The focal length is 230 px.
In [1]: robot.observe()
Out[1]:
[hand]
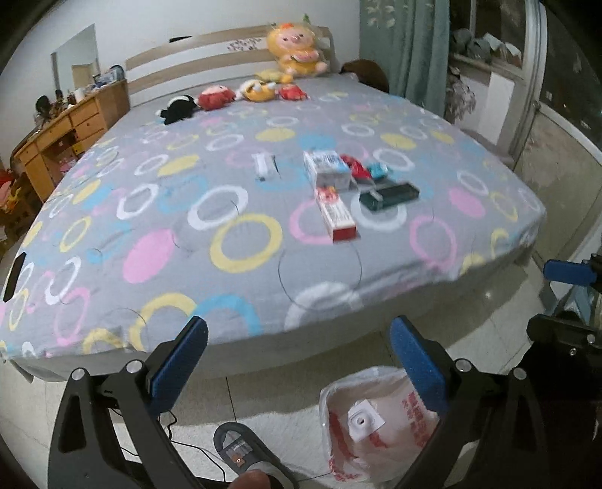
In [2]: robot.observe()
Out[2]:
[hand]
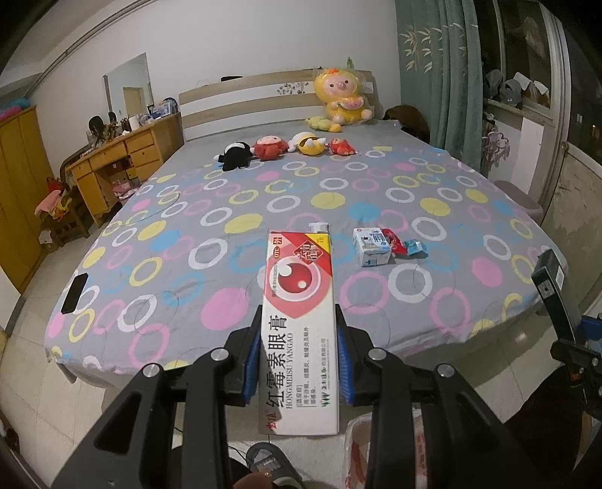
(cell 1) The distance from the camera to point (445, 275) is 29.8 centimetres.
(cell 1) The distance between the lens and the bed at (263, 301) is 25.9 centimetres.
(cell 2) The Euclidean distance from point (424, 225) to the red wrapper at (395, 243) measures 17.5 centimetres.
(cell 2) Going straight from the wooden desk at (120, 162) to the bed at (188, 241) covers 183.3 centimetres.
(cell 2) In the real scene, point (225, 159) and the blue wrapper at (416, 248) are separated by 95.2 centimetres, point to point.
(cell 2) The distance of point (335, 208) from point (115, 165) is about 215.0 centimetres.
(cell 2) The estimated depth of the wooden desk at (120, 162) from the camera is 155.7 centimetres.
